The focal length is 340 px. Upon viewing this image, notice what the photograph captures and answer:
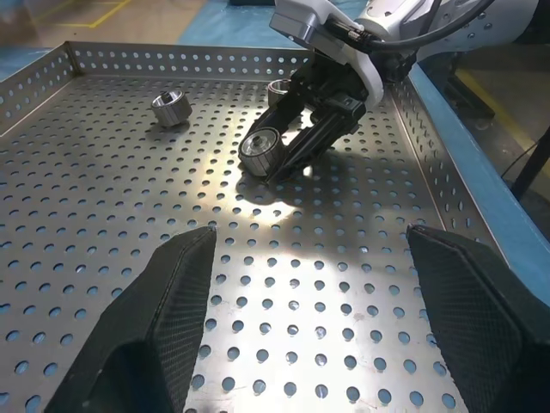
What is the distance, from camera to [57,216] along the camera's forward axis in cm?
23.9

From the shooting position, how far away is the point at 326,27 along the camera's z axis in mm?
218

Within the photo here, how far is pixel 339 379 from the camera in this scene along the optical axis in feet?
0.52

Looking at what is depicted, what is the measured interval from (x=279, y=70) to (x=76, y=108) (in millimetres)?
231

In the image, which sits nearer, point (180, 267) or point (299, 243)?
point (180, 267)

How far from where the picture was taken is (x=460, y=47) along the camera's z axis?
0.27 meters

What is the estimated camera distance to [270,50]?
0.40 metres

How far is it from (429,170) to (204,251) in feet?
0.74

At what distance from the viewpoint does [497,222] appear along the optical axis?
226 mm

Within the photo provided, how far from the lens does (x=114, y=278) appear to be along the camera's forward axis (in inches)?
7.92

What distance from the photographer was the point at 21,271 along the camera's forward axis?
205 millimetres

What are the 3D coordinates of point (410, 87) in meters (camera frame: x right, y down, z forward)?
(0.131, -0.120, 0.331)

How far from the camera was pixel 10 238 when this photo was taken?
0.735ft

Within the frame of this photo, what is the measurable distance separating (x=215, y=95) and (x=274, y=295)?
26.9cm

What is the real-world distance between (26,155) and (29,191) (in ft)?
0.18

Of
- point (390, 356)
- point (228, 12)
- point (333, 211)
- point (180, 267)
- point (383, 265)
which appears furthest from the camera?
point (228, 12)

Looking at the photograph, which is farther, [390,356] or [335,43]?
[335,43]

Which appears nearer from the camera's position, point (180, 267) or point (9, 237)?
point (180, 267)

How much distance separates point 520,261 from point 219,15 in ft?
2.02

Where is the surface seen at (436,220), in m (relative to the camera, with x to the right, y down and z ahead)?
(0.110, 0.008, 0.235)

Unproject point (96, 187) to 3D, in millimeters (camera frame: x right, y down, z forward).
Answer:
(-142, -17, 263)

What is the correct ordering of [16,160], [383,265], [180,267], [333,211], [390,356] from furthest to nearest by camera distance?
[16,160] > [333,211] > [383,265] > [390,356] > [180,267]

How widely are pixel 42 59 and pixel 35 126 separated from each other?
0.293 ft
